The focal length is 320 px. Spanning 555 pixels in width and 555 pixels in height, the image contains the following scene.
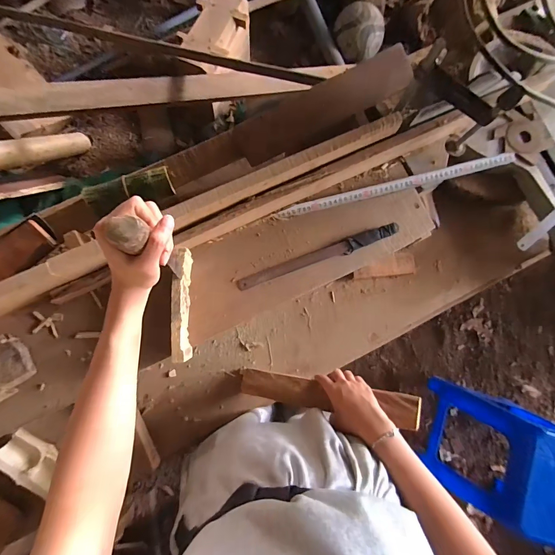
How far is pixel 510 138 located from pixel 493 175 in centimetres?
8.3

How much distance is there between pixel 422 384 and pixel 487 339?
325 mm

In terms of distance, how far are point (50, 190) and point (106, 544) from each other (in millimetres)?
1213

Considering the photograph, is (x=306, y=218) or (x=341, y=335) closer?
(x=306, y=218)

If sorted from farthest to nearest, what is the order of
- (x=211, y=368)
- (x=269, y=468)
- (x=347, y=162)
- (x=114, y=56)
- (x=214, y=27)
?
1. (x=114, y=56)
2. (x=214, y=27)
3. (x=211, y=368)
4. (x=347, y=162)
5. (x=269, y=468)

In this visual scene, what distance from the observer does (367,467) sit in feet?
1.228

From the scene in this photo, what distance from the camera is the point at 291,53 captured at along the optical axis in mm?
1597

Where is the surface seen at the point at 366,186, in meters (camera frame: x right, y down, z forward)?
(0.167, -0.171, 0.607)

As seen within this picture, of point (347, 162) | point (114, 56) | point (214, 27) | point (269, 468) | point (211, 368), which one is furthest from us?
point (114, 56)

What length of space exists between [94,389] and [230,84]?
3.066 feet

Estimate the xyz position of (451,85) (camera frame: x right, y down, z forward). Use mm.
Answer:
(283, -311, 523)

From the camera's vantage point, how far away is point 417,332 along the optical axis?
1251mm

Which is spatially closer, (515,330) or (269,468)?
(269,468)

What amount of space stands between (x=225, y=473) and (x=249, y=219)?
39.6cm

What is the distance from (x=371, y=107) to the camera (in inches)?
26.24

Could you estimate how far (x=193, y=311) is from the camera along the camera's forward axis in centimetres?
56.1

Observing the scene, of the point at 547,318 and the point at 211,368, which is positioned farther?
the point at 547,318

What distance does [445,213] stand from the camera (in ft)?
2.200

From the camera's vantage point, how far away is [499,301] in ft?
4.309

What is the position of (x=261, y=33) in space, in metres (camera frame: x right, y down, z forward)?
(-0.072, -1.117, 1.475)

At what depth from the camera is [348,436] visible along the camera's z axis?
0.437m

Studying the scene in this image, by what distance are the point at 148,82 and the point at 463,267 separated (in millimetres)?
886

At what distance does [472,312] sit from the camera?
4.232 feet
